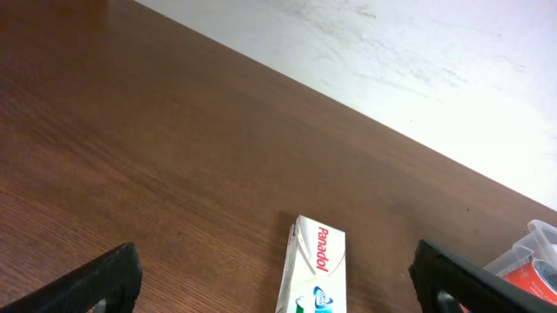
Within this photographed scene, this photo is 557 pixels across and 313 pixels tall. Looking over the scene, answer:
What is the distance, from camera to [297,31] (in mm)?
556

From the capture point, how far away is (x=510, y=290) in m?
0.061

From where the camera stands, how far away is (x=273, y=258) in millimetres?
267

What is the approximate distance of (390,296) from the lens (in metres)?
0.282

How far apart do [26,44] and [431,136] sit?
2.275ft

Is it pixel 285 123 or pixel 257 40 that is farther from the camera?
pixel 257 40

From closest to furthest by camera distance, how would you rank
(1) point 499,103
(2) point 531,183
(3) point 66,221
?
(3) point 66,221, (1) point 499,103, (2) point 531,183

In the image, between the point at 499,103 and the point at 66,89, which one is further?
the point at 499,103

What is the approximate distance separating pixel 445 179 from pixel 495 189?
0.458ft

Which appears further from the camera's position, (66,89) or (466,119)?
(466,119)

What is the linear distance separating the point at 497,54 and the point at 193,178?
20.98 inches

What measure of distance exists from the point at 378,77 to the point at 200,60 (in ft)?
1.124

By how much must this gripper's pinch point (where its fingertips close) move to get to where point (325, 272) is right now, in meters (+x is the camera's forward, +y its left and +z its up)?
(0.146, -0.040, -0.065)

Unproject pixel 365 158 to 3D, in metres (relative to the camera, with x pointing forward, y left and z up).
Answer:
(0.466, -0.141, -0.003)

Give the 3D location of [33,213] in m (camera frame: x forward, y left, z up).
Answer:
(0.219, 0.193, -0.044)

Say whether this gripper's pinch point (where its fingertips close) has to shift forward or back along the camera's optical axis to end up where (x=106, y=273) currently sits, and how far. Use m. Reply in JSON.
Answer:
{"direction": "back", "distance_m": 0.019}

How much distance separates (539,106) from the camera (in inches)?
19.57

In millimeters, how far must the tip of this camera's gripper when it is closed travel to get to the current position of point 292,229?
185

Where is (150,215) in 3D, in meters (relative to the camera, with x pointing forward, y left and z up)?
(0.255, 0.117, -0.053)

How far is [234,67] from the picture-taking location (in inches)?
21.64

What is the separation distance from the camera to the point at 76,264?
204 millimetres

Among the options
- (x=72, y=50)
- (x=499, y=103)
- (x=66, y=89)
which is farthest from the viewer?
(x=499, y=103)

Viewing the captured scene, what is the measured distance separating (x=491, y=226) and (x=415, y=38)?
13.46 inches

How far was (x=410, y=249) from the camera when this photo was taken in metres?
0.342

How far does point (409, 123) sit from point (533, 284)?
1.523 ft

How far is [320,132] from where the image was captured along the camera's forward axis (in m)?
0.479

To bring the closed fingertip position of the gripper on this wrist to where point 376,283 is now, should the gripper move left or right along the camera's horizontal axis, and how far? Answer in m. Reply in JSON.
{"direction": "right", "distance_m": 0.100}
